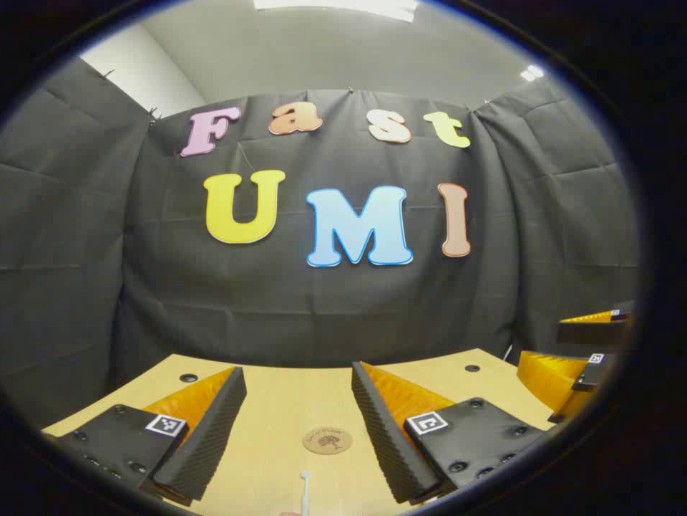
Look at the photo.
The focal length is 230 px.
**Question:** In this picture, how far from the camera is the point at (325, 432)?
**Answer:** ~35.4cm

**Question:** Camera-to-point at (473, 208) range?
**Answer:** ~94.2cm

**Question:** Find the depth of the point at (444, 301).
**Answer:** ~89.5cm

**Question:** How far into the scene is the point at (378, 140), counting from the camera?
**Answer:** ~97.7cm

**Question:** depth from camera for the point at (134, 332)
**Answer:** ~69.7cm

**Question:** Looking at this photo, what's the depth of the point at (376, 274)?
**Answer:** ~89.4cm

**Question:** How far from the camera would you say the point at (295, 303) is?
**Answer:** ~85.8cm

